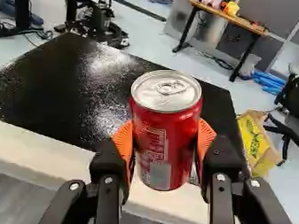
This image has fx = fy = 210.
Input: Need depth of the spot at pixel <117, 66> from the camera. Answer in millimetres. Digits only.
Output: 491
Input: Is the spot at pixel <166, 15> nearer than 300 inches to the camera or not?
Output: yes
